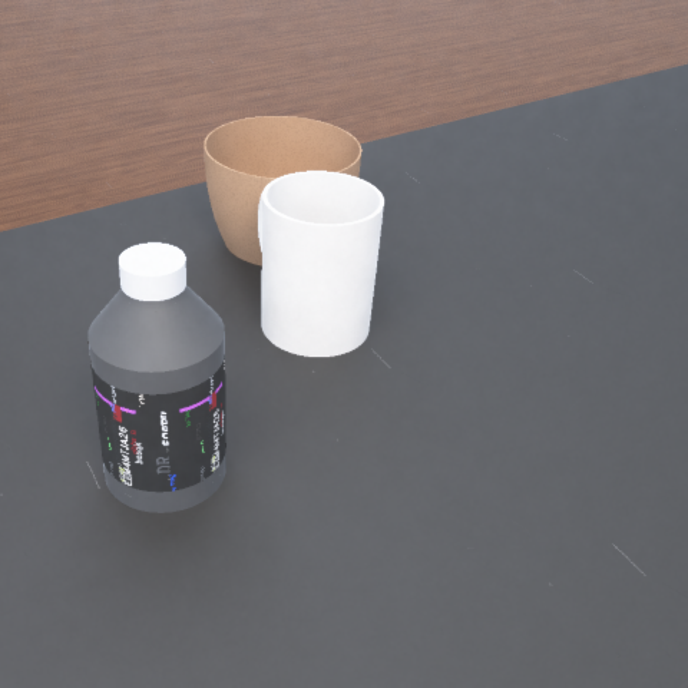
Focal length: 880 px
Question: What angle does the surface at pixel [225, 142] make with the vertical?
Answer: 2 degrees.

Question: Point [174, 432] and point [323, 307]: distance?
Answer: 0.156 m.

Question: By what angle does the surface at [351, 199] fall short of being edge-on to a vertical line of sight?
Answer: 0 degrees.

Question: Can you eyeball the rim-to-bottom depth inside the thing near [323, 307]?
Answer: 0.091 m.

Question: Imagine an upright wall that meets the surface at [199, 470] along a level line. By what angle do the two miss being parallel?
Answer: 0 degrees.

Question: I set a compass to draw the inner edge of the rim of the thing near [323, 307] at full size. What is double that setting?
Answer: 0.070 m.

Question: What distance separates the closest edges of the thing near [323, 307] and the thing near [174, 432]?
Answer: 0.095 m.

